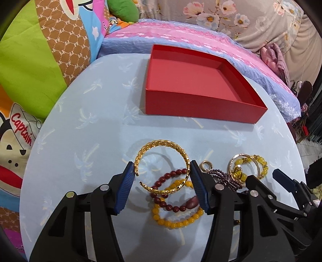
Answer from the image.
1. Estimate the true distance between pixel (208, 67) and the empty red box located at (197, 106).
approx 25.1 cm
2. Compute the depth of pixel (118, 70) in camera coordinates.
Depth: 27.9 cm.
3. Guess how far pixel (208, 67) is from the lens.
The camera is 34.5 cm from pixel (208, 67).
4. Pixel (118, 195) or pixel (210, 126): which one is nearer the camera?
Going with pixel (118, 195).
